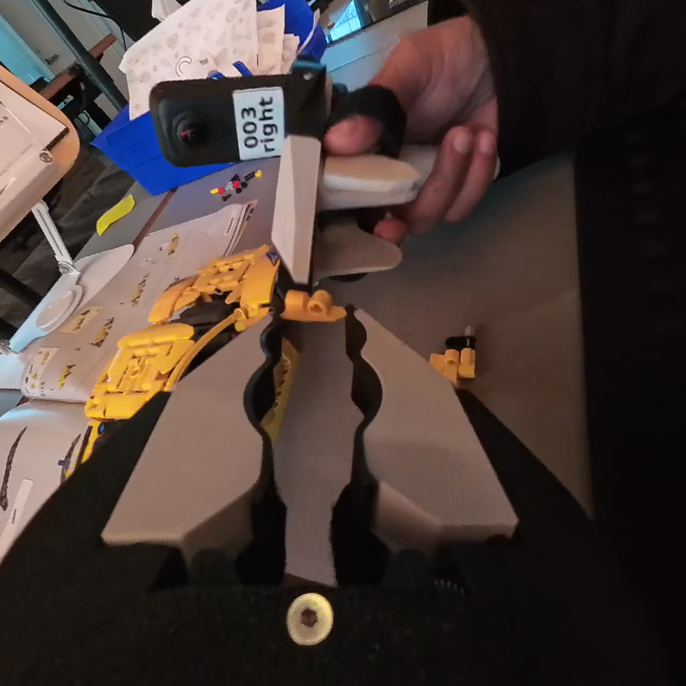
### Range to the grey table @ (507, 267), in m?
0.237 meters

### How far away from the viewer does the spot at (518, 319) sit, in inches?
8.5 inches

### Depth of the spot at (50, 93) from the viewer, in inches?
61.5 inches

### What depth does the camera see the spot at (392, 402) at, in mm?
92 millimeters

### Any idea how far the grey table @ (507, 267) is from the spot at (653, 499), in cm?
14.1 centimeters

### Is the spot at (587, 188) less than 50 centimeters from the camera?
Yes

